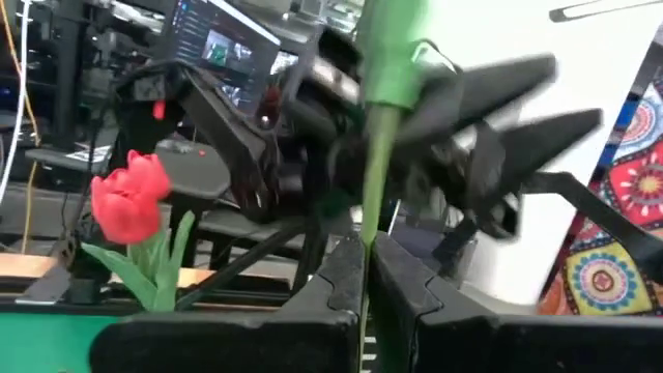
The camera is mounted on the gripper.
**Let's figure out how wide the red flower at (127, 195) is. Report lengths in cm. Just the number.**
6.6

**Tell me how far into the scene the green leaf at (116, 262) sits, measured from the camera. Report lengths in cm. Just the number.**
27.4

